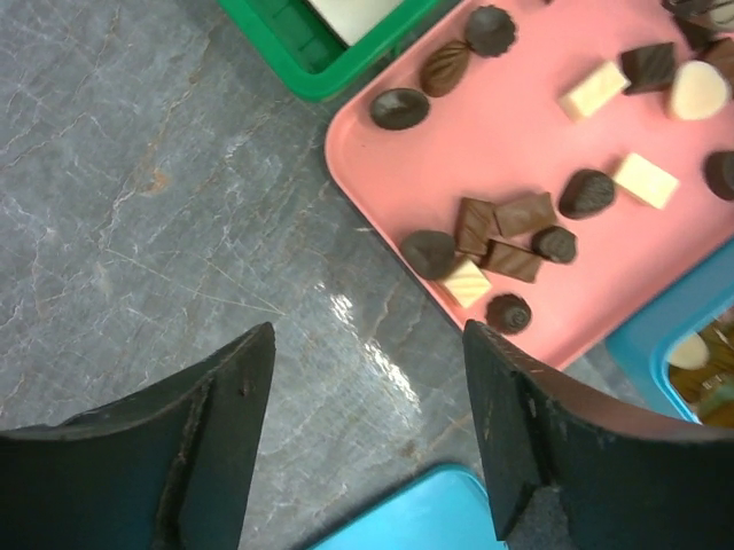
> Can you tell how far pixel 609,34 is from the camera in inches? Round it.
11 inches
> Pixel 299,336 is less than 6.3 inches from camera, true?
no
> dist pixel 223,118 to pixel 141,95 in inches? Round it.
2 inches
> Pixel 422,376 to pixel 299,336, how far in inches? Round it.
4 inches
